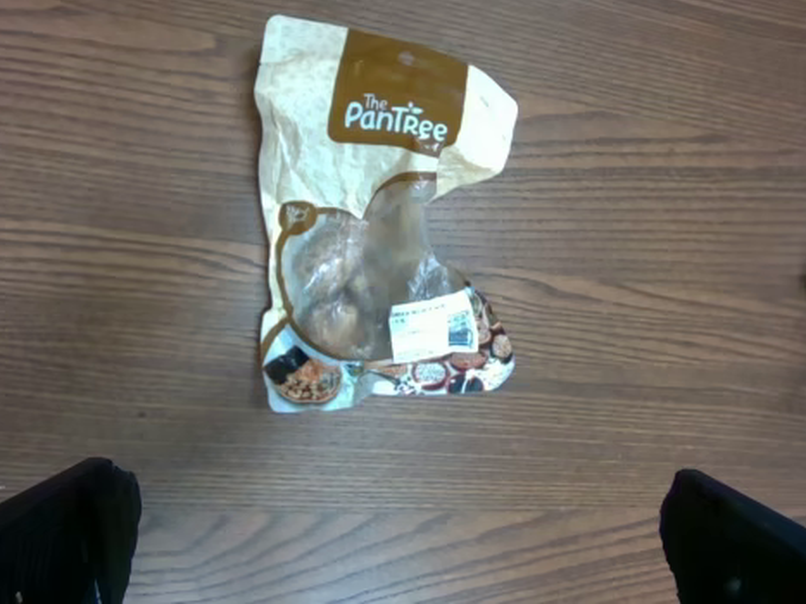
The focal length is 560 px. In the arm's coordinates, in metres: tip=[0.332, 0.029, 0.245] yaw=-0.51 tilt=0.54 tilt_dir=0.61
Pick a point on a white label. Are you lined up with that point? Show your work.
White label: pixel (432, 325)
Going straight down, the gripper lands at: (288, 364)
Offset right in the image ≈ 0.074 m
Offset up in the image ≈ 0.023 m
Image right, in the arm's axes = (cos(yaw), sin(yaw)) = (cos(-0.51), sin(-0.51)) = (0.873, -0.488)
Image up, in the arm's axes = (-sin(yaw), cos(yaw)) = (0.488, 0.873)
Move = offset right × image right + offset up × image up = 0.074 × (0.873, -0.488) + 0.023 × (0.488, 0.873) = (0.076, -0.016) m
Target = tip + move = (0.332, 0.029) + (0.076, -0.016) = (0.408, 0.013) m
Length of the move = √(0.076² + (-0.016)²) = 0.078 m
Lined up (within 0.02 m)? 0.078 ≥ 0.02, so no
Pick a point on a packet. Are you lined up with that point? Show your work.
Packet: pixel (385, 118)
Going straight down, the gripper lands at: (288, 364)
Offset right in the image ≈ 0.044 m
Offset up in the image ≈ 0.130 m
Image right, in the arm's axes = (cos(yaw), sin(yaw)) = (cos(-0.51), sin(-0.51)) = (0.873, -0.488)
Image up, in the arm's axes = (-sin(yaw), cos(yaw)) = (0.488, 0.873)
Move = offset right × image right + offset up × image up = 0.044 × (0.873, -0.488) + 0.130 × (0.488, 0.873) = (0.102, 0.092) m
Target = tip + move = (0.332, 0.029) + (0.102, 0.092) = (0.434, 0.121) m
Length of the move = √(0.102² + 0.092²) = 0.137 m
Lined up (within 0.02 m)? 0.137 ≥ 0.02, so no
